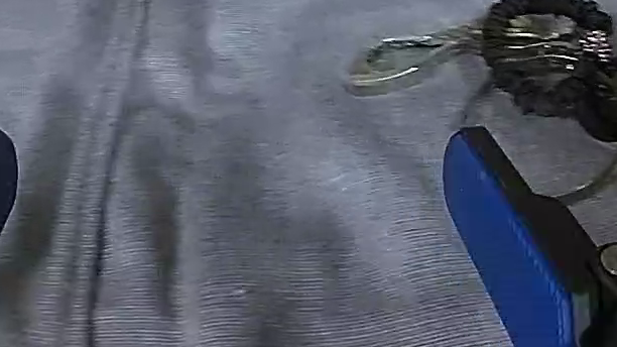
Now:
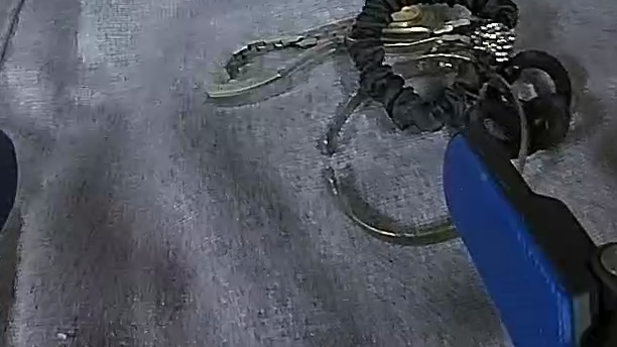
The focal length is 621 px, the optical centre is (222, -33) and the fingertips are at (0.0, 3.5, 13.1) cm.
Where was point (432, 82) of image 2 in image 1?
[547, 77]
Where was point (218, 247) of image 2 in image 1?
[375, 213]
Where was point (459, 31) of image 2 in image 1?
[564, 38]
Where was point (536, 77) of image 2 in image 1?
out of view
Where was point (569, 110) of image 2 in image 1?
out of view
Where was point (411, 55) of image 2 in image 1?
[527, 56]
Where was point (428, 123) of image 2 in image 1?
[546, 110]
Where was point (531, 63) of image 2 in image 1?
out of view
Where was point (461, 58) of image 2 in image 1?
[569, 58]
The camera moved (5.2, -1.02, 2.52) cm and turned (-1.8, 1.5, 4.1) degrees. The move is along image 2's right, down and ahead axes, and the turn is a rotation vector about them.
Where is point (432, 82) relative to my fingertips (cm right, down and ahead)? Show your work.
In image 1: (547, 77)
Lens distortion: too large to triangulate
Depth by eye ≈ 17.6 cm
Right of the camera ≈ 6.3 cm
Down from the camera ≈ 3.4 cm
Offset = (right, down, depth) − fingertips = (6.3, 3.4, 17.6) − (0.0, 3.5, 13.1) = (6.3, -0.1, 4.5) cm
Between the fingers? no
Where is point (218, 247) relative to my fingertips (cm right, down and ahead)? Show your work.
In image 1: (375, 213)
Lens distortion: too large to triangulate
Depth by eye ≈ 16.8 cm
Right of the camera ≈ -0.1 cm
Down from the camera ≈ 8.2 cm
Offset = (right, down, depth) − fingertips = (-0.1, 8.2, 16.8) − (0.0, 3.5, 13.1) = (-0.1, 4.7, 3.7) cm
Between the fingers? no
